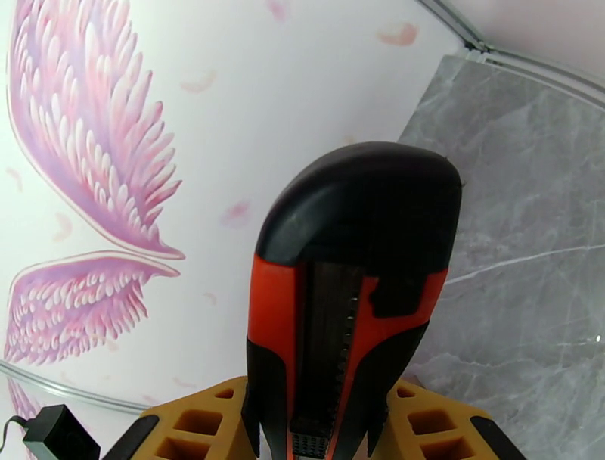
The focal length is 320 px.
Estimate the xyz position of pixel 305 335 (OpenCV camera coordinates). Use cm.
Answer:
(-0.1, 2.1, 6.2)

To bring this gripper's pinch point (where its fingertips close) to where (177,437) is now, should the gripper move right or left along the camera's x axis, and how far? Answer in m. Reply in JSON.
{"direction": "left", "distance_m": 0.032}

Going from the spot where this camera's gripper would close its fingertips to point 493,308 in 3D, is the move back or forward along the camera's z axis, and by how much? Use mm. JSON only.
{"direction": "forward", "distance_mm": 213}

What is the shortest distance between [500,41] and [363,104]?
0.27 m

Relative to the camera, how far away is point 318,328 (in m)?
0.06

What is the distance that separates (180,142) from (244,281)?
0.964 feet

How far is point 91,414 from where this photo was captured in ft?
2.12

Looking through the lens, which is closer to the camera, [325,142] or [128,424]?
[325,142]

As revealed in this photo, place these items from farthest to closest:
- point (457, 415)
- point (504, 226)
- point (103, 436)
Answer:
point (103, 436), point (504, 226), point (457, 415)

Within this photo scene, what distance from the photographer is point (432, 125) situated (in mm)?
457

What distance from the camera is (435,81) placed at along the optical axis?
0.47 m

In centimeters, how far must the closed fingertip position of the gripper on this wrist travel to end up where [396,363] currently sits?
3.9

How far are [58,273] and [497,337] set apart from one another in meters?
0.74

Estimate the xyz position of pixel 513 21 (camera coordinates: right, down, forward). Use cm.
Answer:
(27.7, -28.7, 28.6)

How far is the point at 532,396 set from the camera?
22.3 centimetres

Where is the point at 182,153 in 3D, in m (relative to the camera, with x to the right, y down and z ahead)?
(-0.196, -0.118, 0.445)

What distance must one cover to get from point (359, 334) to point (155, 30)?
0.46m

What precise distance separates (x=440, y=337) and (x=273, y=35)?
18.11 inches

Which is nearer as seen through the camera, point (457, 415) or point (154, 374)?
point (457, 415)

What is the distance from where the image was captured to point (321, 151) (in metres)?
0.51

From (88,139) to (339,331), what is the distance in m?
0.50

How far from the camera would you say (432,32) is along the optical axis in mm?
426

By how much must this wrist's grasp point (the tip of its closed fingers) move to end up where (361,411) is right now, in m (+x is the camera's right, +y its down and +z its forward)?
(0.009, -0.006, -0.023)

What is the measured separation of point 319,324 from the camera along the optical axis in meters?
0.06

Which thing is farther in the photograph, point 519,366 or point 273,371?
point 519,366

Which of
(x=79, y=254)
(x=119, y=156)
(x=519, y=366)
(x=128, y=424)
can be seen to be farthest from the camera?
(x=128, y=424)

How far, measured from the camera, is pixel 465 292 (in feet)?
1.13
